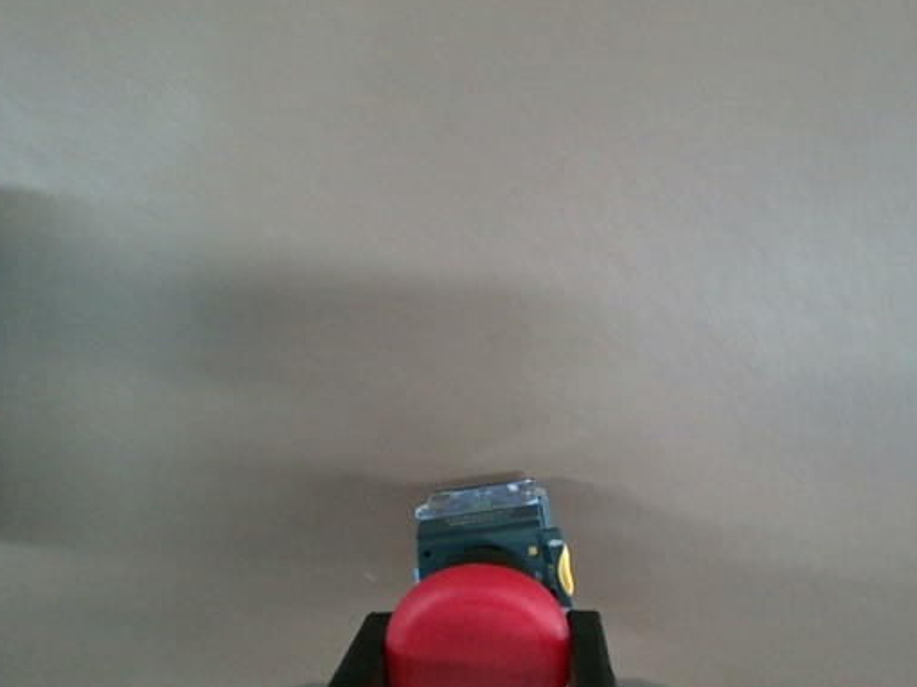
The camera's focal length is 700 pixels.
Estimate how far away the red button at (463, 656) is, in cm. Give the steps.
True size ≈ 3.6 cm
Endpoints: (387, 656), (569, 656)
Size in pixels = 569 - 387 = 182 px
Distance from the camera = focal length * true size / size in pixels = 700 * 3.6 / 182 = 13.8 cm
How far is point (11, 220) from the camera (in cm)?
20.9
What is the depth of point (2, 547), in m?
0.224
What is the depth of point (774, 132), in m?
0.207
